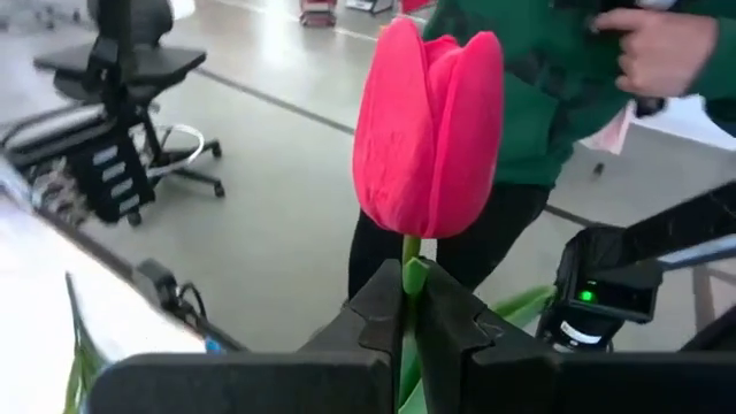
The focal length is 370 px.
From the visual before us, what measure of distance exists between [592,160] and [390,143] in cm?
301.0

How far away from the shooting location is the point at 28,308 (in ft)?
1.485

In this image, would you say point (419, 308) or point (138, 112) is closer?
point (419, 308)

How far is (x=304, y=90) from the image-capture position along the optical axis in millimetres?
3133

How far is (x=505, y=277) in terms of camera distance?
5.764 feet

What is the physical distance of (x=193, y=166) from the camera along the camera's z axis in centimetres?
218.6

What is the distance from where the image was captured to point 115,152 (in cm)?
76.4

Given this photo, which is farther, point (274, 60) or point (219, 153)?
point (274, 60)

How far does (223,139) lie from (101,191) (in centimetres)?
178.6

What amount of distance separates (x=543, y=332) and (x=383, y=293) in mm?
454

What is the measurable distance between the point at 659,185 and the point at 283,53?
11.186 ft

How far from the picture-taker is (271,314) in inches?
58.83

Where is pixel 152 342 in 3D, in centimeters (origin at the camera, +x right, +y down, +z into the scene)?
(-25.7, 15.4, 43.3)

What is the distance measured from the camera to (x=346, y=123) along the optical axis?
2750mm

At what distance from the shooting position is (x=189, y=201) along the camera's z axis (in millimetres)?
1954

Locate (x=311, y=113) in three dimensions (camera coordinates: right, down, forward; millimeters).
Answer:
(-456, -738, 2820)

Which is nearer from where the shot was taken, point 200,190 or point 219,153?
point 200,190

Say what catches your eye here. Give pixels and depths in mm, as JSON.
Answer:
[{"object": "red tulip", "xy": [426, 127], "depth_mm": 79}]
